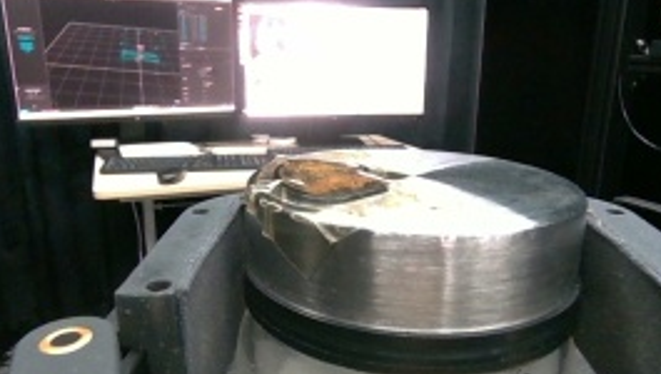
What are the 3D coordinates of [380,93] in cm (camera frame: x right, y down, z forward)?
(18.5, -34.3, 200.1)

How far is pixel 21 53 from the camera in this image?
159.5cm

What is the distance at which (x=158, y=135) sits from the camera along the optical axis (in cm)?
192.1

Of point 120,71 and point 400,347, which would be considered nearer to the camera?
point 400,347

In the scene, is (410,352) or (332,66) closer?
(410,352)

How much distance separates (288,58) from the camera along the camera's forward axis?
1923 millimetres

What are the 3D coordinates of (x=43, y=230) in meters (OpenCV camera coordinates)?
(-1.000, 0.154, 1.911)

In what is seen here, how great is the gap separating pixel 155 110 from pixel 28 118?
0.369 m

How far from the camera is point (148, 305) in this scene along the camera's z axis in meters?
0.071

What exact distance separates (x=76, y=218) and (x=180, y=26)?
776 mm

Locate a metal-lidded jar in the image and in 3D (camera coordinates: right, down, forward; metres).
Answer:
[412,278], at (0.011, 0.012, 0.070)

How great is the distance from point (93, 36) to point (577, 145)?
1435 mm

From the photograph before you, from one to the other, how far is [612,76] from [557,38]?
243mm

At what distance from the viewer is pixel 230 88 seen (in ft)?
6.277

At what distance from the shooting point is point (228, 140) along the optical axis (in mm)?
1999

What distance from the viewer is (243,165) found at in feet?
5.353

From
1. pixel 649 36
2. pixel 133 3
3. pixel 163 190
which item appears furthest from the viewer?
pixel 133 3

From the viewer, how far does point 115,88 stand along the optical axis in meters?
1.736
